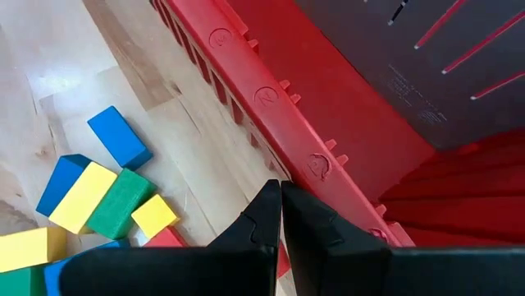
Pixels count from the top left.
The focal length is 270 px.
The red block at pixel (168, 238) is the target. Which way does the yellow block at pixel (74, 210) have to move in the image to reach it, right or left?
Right

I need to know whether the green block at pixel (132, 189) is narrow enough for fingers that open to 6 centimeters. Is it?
Yes

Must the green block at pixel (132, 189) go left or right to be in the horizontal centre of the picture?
Right

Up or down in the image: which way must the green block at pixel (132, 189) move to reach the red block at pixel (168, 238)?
Down

